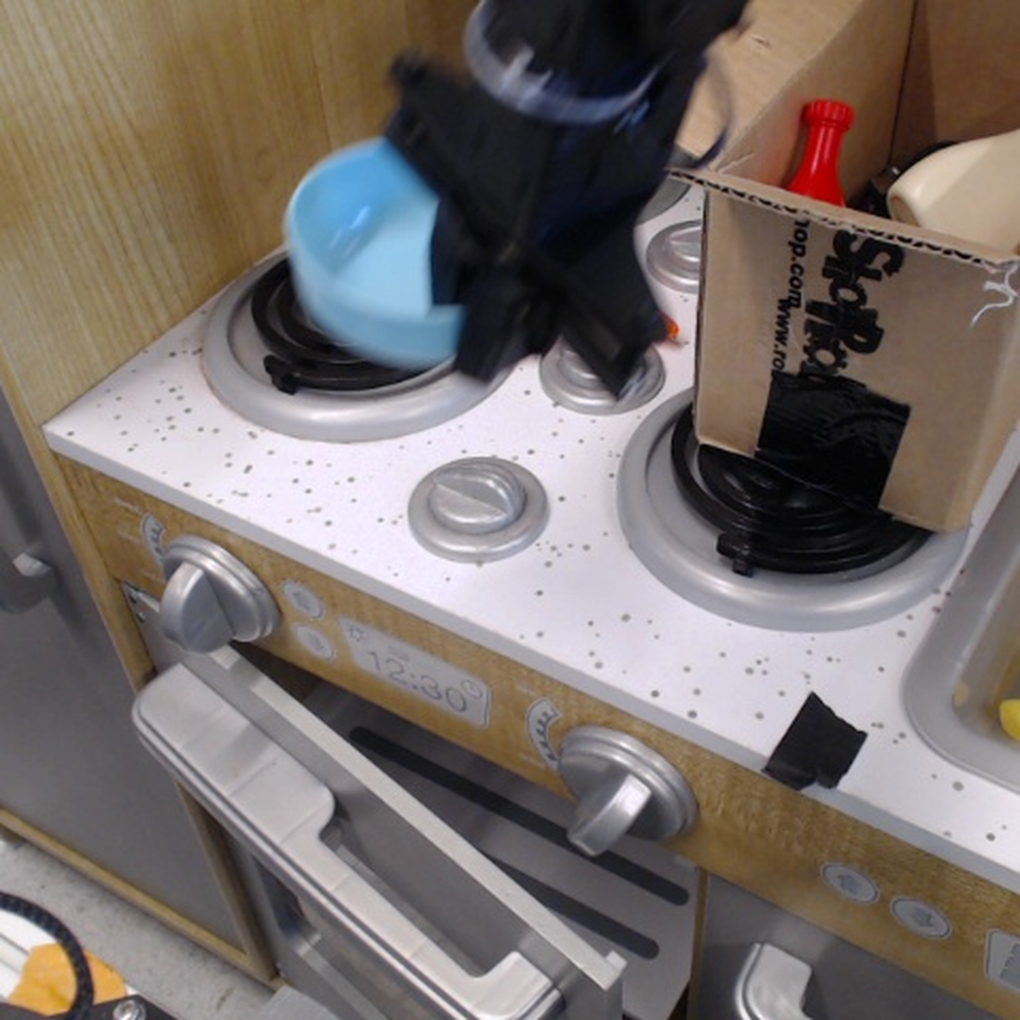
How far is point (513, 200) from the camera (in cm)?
30.3
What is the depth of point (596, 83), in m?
0.274
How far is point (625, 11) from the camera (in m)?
0.261
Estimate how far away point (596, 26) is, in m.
0.258
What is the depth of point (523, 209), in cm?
30.2
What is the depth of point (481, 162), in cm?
30.6
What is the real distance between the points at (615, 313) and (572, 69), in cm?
5.9
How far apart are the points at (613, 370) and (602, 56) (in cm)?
7.8
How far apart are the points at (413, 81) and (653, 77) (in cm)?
7.1
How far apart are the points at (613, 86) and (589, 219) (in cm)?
4.6
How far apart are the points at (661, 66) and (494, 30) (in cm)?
3.8
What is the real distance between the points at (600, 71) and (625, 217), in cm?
5.2
